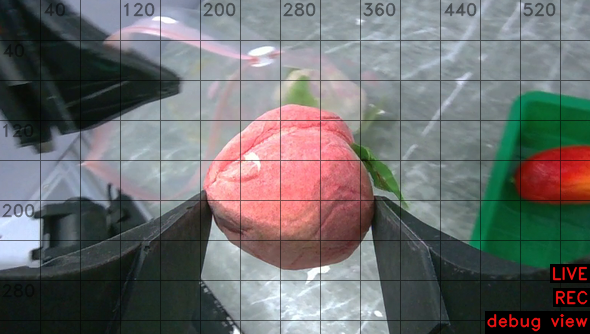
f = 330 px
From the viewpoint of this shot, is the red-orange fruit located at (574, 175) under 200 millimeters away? no
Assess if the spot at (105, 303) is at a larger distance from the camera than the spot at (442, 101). no
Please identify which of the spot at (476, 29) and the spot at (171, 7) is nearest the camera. spot at (476, 29)
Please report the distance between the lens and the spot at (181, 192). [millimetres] 523
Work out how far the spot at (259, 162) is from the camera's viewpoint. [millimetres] 125
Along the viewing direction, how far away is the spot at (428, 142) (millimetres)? 395
